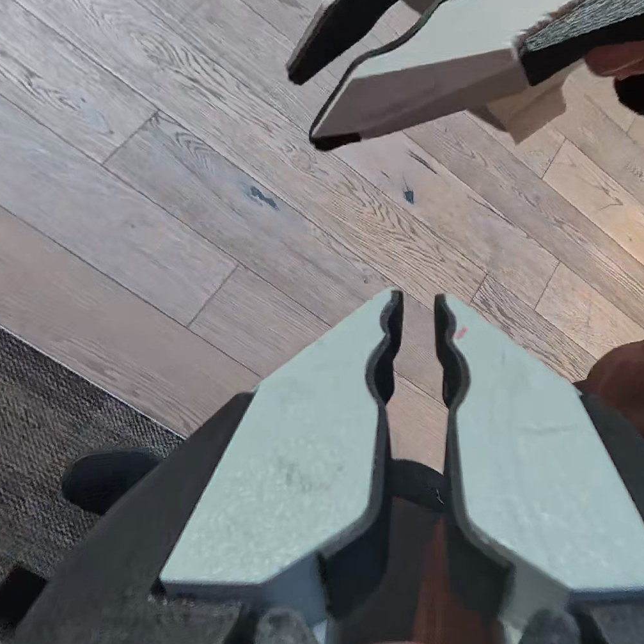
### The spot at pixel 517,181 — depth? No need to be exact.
125 cm.

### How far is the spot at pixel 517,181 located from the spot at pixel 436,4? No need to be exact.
125 cm.

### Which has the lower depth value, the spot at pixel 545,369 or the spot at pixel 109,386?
The spot at pixel 545,369.

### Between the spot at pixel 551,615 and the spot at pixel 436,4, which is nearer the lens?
The spot at pixel 551,615.

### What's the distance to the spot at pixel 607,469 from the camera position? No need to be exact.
7 cm.

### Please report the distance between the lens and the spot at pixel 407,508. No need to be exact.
42 cm.

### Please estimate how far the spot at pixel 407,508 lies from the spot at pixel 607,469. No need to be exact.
37 cm.

